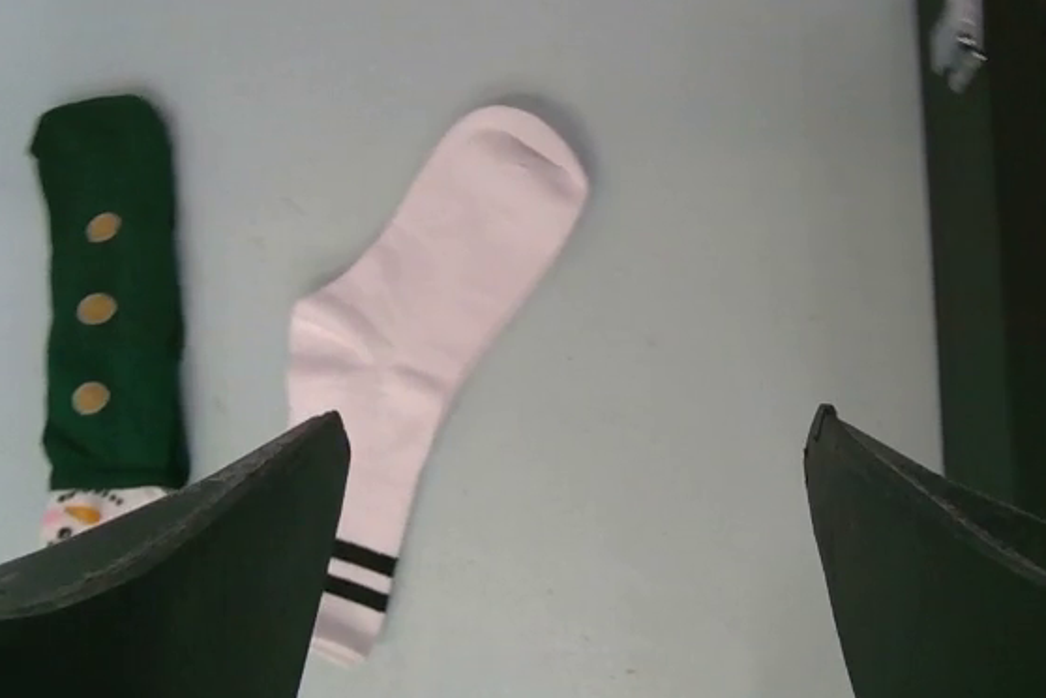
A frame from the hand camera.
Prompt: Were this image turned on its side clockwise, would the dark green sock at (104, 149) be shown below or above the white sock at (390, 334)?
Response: above

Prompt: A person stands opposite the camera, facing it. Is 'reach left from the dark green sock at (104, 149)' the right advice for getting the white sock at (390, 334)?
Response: yes

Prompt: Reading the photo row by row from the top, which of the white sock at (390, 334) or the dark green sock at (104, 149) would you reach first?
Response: the dark green sock

